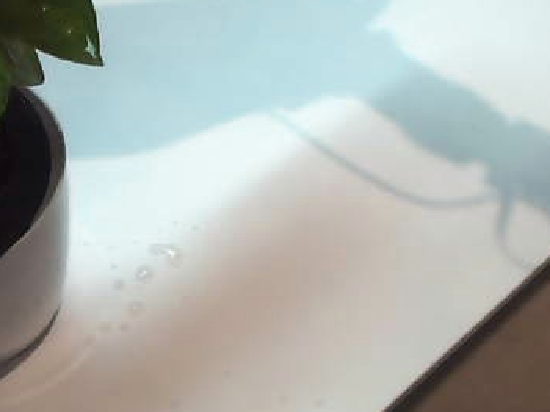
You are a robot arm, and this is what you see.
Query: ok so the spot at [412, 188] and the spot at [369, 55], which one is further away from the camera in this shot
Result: spot at [369, 55]
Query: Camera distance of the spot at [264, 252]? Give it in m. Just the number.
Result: 0.457
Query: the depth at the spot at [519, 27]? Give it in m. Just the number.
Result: 0.616
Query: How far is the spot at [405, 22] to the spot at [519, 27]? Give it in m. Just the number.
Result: 0.104
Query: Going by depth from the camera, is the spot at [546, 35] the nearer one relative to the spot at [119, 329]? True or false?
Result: False.
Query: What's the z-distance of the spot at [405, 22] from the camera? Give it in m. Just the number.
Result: 0.604
